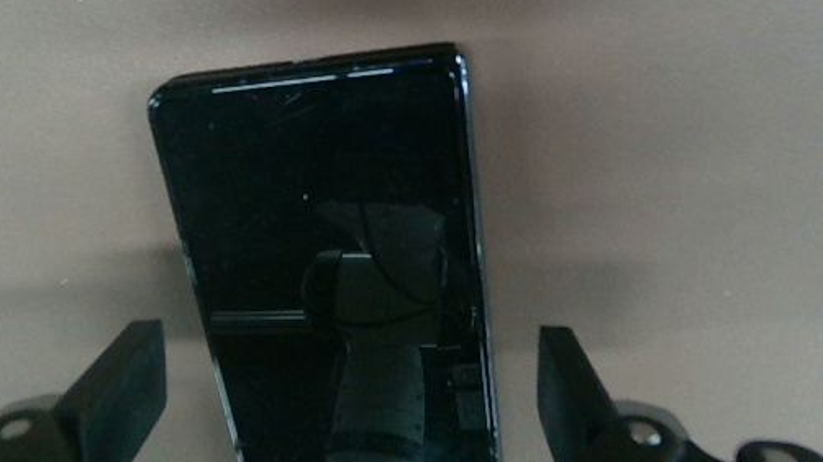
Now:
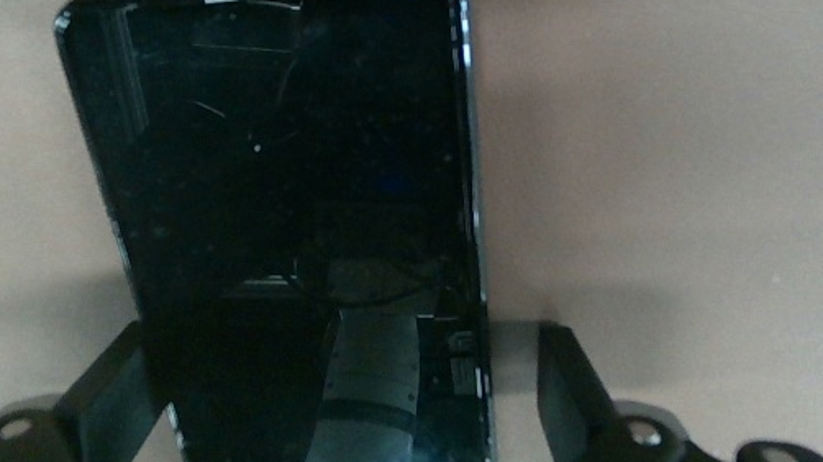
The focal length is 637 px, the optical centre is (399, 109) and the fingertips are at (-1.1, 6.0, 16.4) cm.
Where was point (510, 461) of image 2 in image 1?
[513, 459]
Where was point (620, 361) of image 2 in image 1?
[599, 322]
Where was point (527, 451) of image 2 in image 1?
[528, 448]
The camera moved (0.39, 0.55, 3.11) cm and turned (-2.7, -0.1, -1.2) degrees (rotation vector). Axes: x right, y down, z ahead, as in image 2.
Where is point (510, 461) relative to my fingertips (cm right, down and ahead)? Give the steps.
Match in image 1: (513, 459)
Lens distortion: small
Corrected for the turn = (513, 459) rotated by (2.7, 0.1, 1.2) degrees = (504, 423)
Parallax in y = 423 - 461 = -38 px
Pixels from centre = 423 - 109 = 314 px
Depth = (focal length · move down - pixels from centre · move ahead) / parallax = (637 · 0.55 - 314 · 3.11) / (-38) = (350.35 - 976.54) / (-38) = -626.19 / (-38) = 16.5 cm
Right of the camera = (x - centre x) · depth / focal length = (510 - 399) · 16.5 / 637 = 2.9 cm
Down from the camera = (y - centre y) · depth / focal length = (461 - 109) · 16.5 / 637 = 9.1 cm
From the fingertips = (right, down, depth) - fingertips = (2.9, 9.1, 16.5) - (-1.1, 6.0, 16.4) = (4.0, 3.1, 0.1) cm
Would the fingertips close on that exact spot? no
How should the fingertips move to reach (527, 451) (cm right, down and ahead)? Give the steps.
Match in image 1: (528, 448)
Lens distortion: small
Corrected for the turn = (528, 448) rotated by (2.7, 0.1, 1.2) degrees = (519, 413)
Parallax in y = 413 - 451 = -38 px
Pixels from centre = 413 - 109 = 304 px
Depth = (focal length · move down - pixels from centre · move ahead) / parallax = (637 · 0.55 - 304 · 3.11) / (-38) = (350.35 - 945.44) / (-38) = -595.09 / (-38) = 15.7 cm
Right of the camera = (x - centre x) · depth / focal length = (527 - 399) · 15.7 / 637 = 3.2 cm
Down from the camera = (y - centre y) · depth / focal length = (451 - 109) · 15.7 / 637 = 8.4 cm
From the fingertips = (right, down, depth) - fingertips = (3.2, 8.4, 15.7) - (-1.1, 6.0, 16.4) = (4.3, 2.4, -0.7) cm
Would the fingertips close on that exact spot? no
